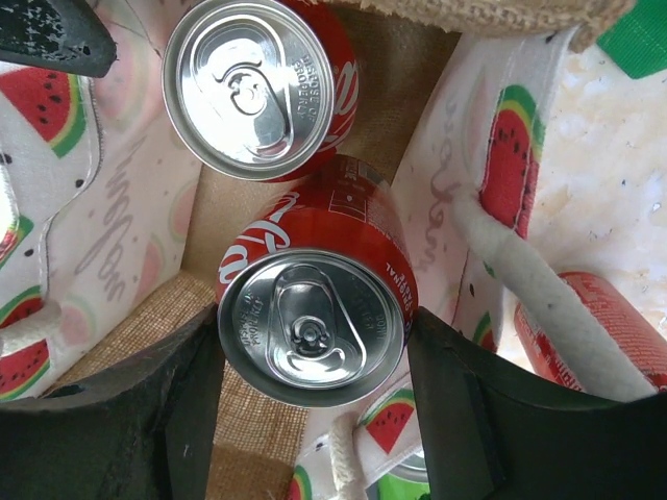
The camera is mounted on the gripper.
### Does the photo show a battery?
No.

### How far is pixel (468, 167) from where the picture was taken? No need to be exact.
13 cm.

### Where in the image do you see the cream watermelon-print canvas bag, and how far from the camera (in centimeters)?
(126, 240), 20 cm

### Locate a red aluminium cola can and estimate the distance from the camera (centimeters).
(314, 302), 11 cm

